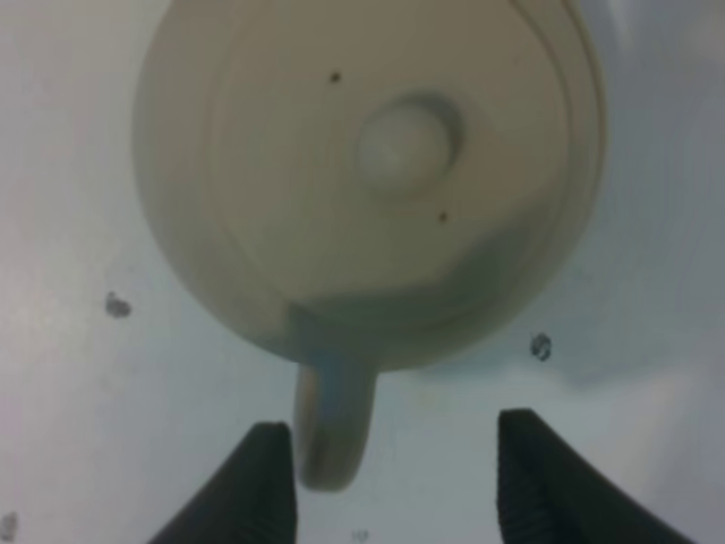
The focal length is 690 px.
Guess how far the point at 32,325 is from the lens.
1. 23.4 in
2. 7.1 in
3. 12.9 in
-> 2
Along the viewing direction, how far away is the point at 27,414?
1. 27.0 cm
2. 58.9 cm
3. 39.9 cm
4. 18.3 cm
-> 4
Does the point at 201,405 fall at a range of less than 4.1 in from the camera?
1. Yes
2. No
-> 2
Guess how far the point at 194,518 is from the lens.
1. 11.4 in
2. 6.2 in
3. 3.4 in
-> 3
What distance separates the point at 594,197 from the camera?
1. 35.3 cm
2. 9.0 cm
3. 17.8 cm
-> 3
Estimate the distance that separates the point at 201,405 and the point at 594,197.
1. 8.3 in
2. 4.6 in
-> 2
